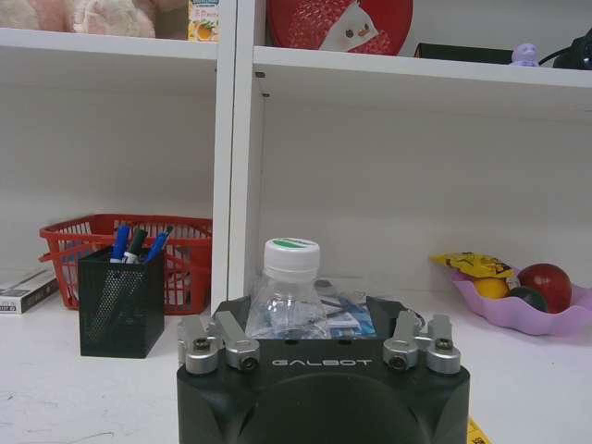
Determine whether pixel (291, 152) is located at a distance greater than 30 cm from the camera.
yes
Determine whether pixel (176, 165) is located at a distance greater than 200 cm from the camera.
no
Determine whether pixel (210, 265) is located at a distance greater than 93 cm from the camera.
no
